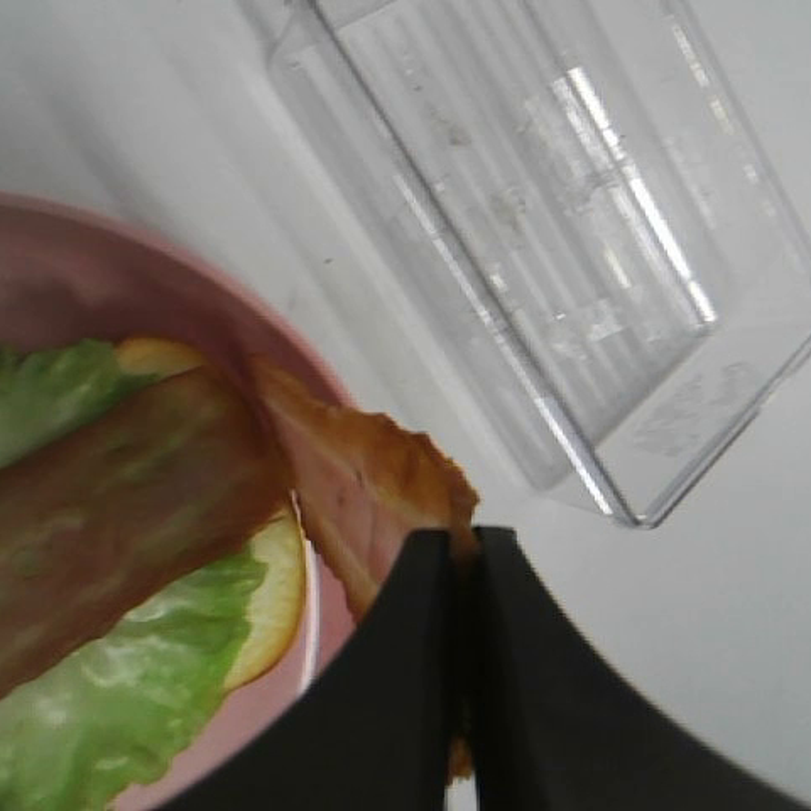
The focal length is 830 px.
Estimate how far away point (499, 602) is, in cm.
9.4
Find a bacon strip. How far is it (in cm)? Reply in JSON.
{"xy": [39, 553], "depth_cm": 18.6}
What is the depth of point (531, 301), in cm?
30.5
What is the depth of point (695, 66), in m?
0.30
